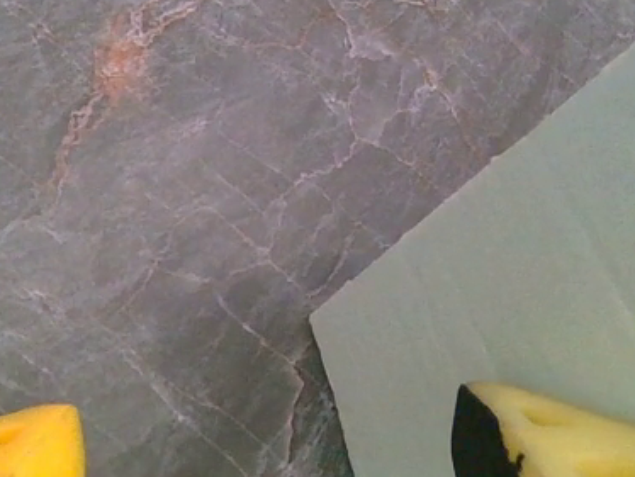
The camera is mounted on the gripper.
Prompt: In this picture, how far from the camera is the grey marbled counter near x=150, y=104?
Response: 5.4 inches

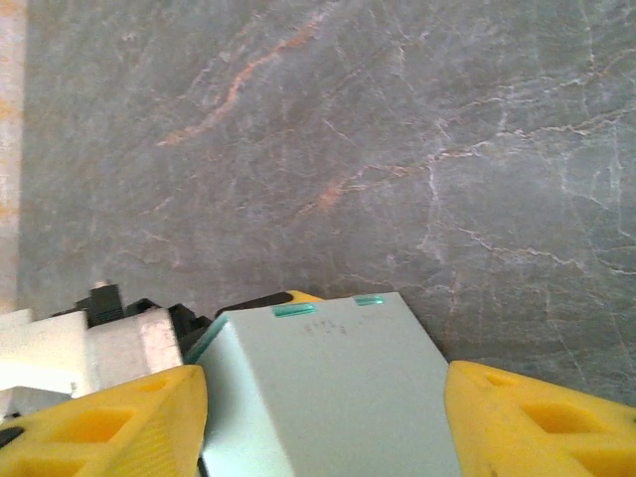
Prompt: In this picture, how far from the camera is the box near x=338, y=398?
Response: 4.5 inches

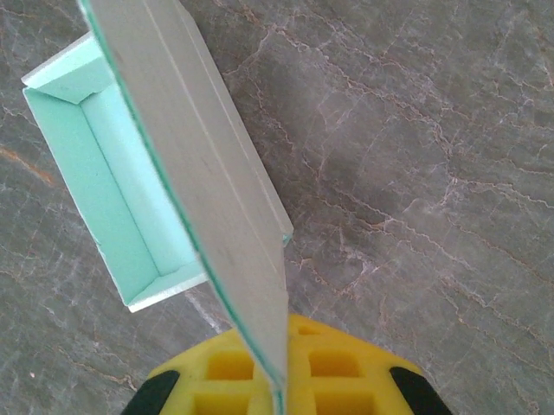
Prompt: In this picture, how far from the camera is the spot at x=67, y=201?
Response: 9.6 inches

